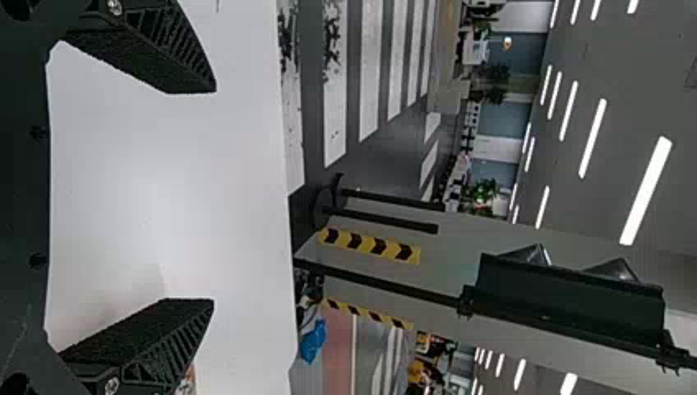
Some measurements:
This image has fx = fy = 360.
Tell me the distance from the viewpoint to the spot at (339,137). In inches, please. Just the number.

112.9

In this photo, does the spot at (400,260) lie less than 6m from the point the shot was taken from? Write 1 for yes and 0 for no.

1

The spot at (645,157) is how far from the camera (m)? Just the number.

3.692

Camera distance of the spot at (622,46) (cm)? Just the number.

502.1

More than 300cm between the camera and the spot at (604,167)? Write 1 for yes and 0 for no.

1

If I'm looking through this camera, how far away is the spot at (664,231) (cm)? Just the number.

304.3

